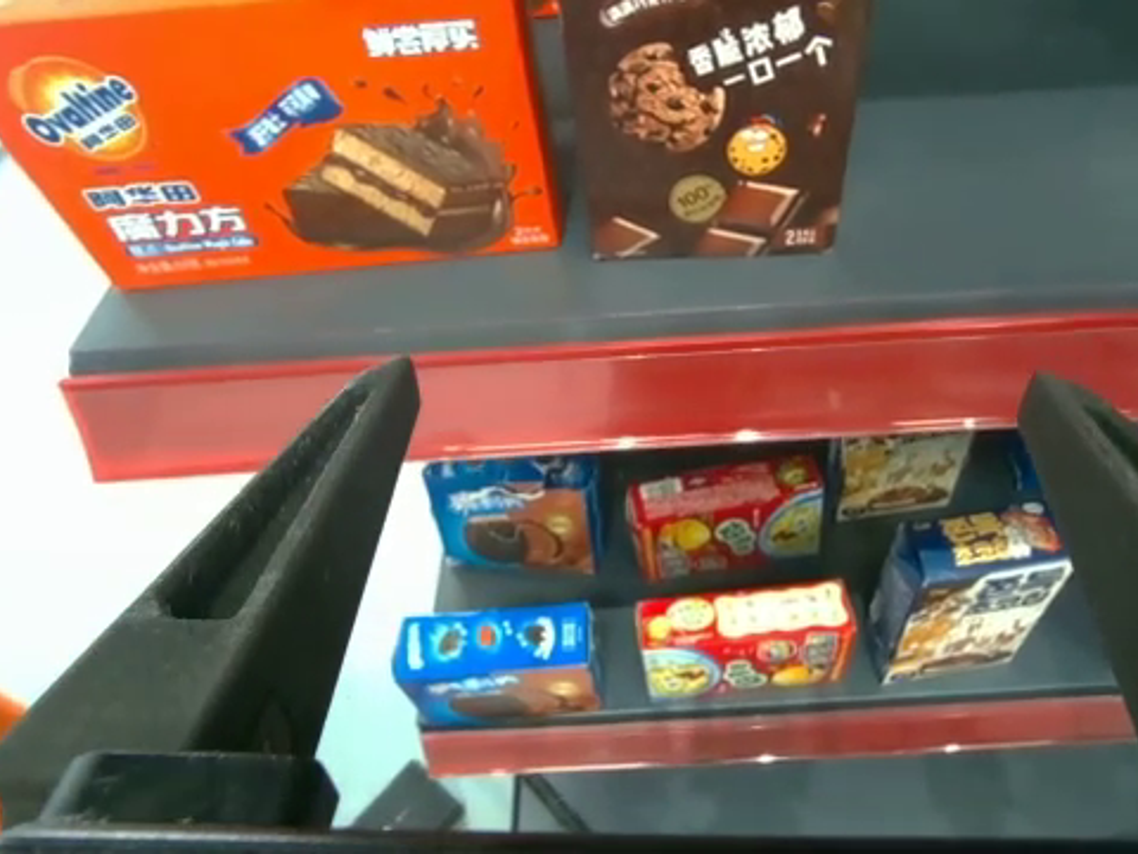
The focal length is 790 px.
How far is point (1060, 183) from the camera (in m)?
0.301
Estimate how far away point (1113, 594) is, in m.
0.102
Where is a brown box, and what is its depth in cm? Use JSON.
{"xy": [712, 79], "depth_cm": 22.8}
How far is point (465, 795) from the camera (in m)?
1.021
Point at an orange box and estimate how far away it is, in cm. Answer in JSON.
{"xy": [254, 138], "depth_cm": 25.0}
